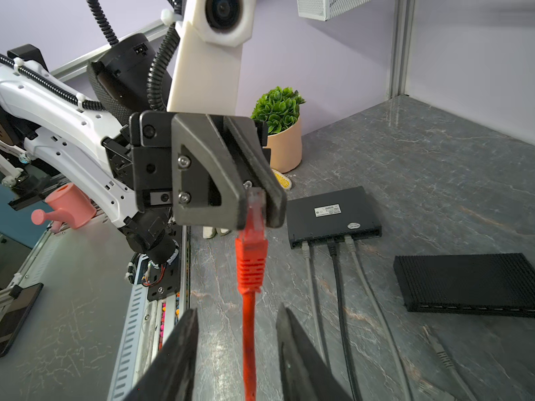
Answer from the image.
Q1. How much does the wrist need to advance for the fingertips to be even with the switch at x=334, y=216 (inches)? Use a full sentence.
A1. Counting only the direction the gripper points, the switch at x=334, y=216 is ahead of the jaw tips by 12.0 inches.

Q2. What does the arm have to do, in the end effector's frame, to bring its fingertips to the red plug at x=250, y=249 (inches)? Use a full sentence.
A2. In the end effector's own frame, reaching the red plug at x=250, y=249 takes a move of 0.3 inches to the right, 0.9 inches up and 0.6 inches forward.

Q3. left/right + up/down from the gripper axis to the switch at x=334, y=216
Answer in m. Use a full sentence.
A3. The alignment correction needed for the switch at x=334, y=216 in the end effector's frame is 0.192 meters to the right and 0.145 meters down.

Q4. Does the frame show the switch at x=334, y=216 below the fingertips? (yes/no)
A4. No.

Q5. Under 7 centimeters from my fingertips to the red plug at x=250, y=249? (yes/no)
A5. Yes.

